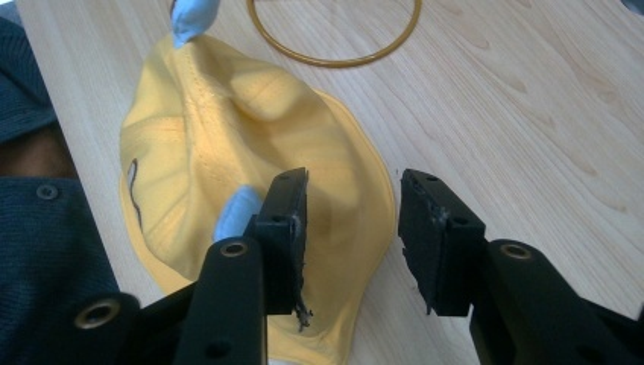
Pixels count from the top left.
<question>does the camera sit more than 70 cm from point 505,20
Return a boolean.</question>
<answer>False</answer>
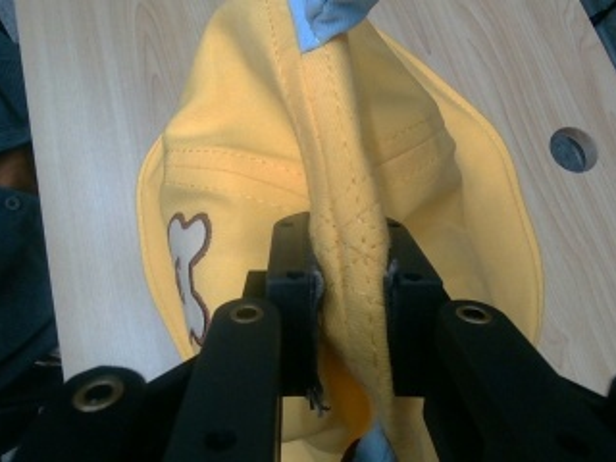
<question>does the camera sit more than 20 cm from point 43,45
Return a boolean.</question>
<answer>True</answer>
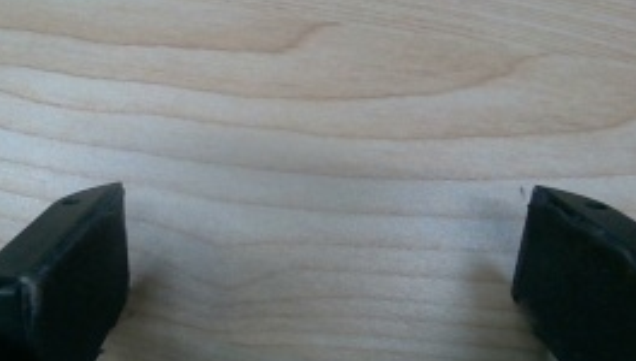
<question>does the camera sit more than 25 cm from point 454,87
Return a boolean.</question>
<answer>False</answer>
